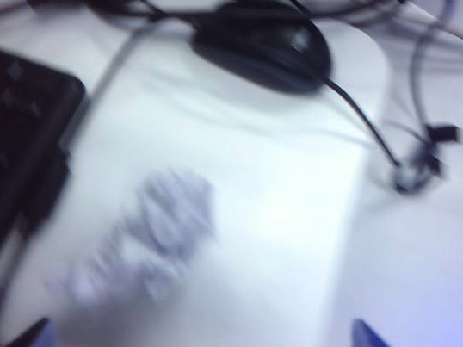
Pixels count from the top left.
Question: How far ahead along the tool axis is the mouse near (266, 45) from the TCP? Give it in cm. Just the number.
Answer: 20.8

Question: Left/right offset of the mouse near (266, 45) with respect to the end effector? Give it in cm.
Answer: 2.6 right

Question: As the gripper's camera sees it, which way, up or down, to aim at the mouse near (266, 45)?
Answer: up

